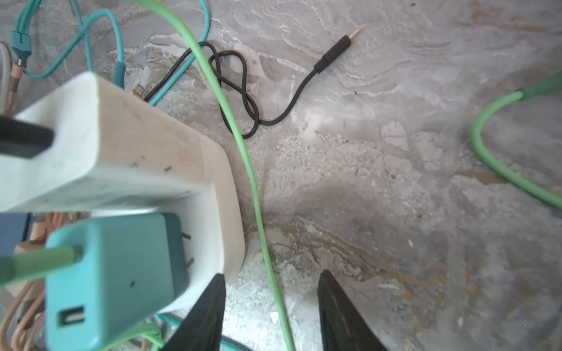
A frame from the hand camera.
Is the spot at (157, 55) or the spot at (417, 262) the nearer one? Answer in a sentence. The spot at (417, 262) is closest.
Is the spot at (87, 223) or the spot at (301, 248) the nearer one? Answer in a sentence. The spot at (87, 223) is closest.
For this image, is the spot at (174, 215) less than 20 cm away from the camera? yep
